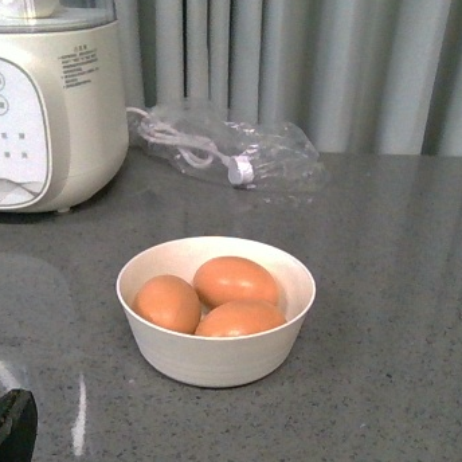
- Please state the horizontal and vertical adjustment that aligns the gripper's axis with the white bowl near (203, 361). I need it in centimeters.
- left: 0.7cm and down: 11.0cm
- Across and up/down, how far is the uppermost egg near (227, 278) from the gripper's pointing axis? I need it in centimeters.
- right: 0.9cm and down: 9.9cm
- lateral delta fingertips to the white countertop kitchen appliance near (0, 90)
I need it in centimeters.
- left: 17.0cm
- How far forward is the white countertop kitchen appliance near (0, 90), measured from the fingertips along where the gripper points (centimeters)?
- ~37.2cm
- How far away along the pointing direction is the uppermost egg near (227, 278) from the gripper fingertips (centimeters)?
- ~22.3cm
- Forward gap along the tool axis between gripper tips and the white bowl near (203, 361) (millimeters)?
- ~152mm
